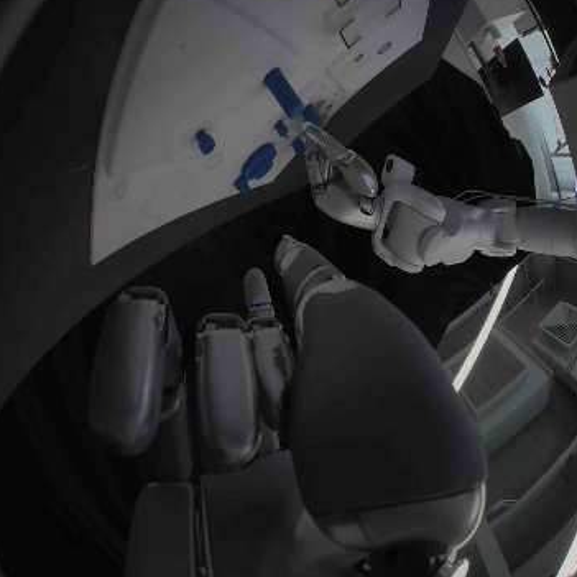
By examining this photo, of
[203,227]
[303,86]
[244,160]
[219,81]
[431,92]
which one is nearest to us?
[219,81]

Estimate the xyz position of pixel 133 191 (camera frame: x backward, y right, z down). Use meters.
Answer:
(-0.173, -0.143, -0.074)

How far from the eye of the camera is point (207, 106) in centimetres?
14.6

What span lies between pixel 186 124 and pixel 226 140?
69mm

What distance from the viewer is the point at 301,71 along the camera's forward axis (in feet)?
0.663

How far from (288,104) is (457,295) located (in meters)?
1.427

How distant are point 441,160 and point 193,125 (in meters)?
1.377

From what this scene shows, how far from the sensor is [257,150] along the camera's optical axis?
1.006 feet

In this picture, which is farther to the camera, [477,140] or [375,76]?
[477,140]

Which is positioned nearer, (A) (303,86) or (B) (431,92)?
(A) (303,86)

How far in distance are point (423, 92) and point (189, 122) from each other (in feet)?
4.755

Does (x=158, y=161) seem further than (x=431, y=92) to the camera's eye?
No

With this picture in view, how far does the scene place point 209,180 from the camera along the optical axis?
0.909 feet

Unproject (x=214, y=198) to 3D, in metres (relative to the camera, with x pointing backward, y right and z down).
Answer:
(-0.335, -0.118, -0.116)

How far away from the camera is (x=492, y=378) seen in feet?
4.981

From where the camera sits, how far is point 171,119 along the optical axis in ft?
0.422

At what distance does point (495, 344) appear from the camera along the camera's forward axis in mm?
1692

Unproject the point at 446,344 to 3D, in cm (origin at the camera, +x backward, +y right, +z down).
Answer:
(-209.8, 181.8, 48.9)

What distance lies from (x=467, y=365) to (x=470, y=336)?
987mm

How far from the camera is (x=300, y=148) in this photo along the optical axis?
373 millimetres

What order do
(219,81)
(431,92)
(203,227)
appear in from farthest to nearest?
(431,92) → (203,227) → (219,81)

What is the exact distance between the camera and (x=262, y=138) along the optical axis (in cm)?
28.8

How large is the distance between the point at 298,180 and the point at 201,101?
58.6cm
